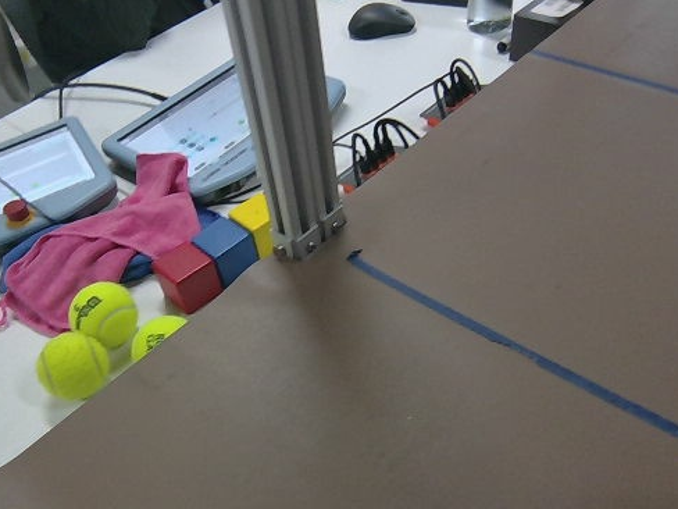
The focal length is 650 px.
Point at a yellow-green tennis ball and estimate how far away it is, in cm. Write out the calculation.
Location: (71, 365)
Edge pixels: (72, 333), (72, 399)
Apparent size = 399 - 333 = 66 px
Actual size ≈ 6.2 cm
Distance from the camera = focal length × actual size / apparent size = 650 × 6.2 / 66 = 61.1 cm
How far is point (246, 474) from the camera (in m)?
0.43
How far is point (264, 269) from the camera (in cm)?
56.8
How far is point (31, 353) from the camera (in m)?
0.68
